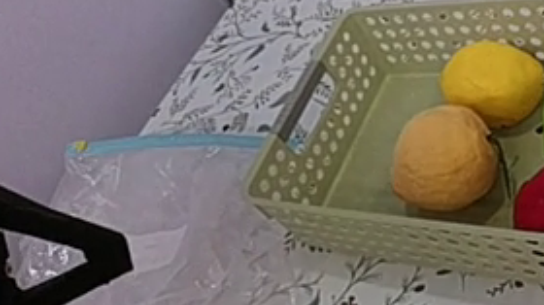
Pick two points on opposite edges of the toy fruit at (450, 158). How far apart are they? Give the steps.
Real span ≈ 7.2 cm
Edges: (395, 158), (496, 158)
Apparent span = 496 - 395 = 101 px
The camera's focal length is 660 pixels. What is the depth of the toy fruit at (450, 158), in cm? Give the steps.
Depth = focal length * real span / apparent span = 660 * 7.2 / 101 = 47.0 cm
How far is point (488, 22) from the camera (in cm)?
52.3
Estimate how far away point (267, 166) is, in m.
0.517
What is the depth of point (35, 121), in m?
0.753
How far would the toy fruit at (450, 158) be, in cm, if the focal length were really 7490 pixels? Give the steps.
Depth = focal length * real span / apparent span = 7490 * 7.2 / 101 = 533.9 cm
